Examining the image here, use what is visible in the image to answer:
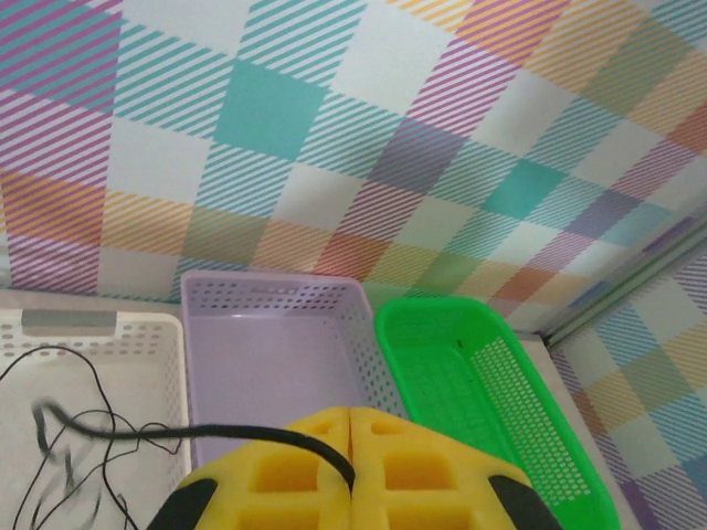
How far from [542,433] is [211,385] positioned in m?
0.474

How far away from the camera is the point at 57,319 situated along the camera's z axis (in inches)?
16.66

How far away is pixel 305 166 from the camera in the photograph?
1.542ft

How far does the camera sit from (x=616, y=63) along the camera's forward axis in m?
0.449

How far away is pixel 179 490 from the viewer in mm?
60

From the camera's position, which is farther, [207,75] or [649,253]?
[649,253]

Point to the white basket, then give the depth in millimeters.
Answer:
[145,332], 471 millimeters

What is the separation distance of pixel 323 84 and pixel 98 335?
1.128ft

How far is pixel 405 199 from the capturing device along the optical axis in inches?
21.33

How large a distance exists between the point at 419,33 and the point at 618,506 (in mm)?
775

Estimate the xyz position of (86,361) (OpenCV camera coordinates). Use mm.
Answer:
(-287, 105, 474)

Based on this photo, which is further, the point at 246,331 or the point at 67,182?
the point at 246,331

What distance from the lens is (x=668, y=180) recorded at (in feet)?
2.041

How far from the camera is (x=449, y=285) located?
71.6cm

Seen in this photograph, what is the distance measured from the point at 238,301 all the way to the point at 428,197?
0.286 meters

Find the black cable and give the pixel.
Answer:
(222,434)

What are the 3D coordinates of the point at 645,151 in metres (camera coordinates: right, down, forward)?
(0.391, -0.150, 0.563)

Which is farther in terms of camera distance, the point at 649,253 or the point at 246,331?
the point at 649,253

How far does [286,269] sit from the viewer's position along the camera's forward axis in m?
0.598
